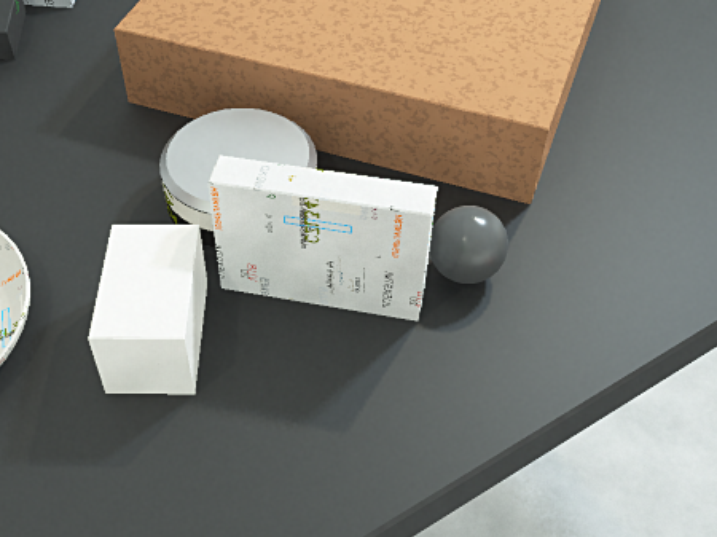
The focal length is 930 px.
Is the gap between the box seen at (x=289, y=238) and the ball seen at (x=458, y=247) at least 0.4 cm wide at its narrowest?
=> Yes
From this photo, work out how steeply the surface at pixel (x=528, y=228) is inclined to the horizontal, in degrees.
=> 0
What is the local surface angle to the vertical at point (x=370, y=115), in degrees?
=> 0
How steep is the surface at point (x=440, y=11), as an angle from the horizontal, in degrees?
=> 0
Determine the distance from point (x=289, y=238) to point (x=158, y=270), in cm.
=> 6.3
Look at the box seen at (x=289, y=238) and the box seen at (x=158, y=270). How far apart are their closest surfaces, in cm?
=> 0.8
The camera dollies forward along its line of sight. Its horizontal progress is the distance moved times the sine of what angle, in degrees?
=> 41
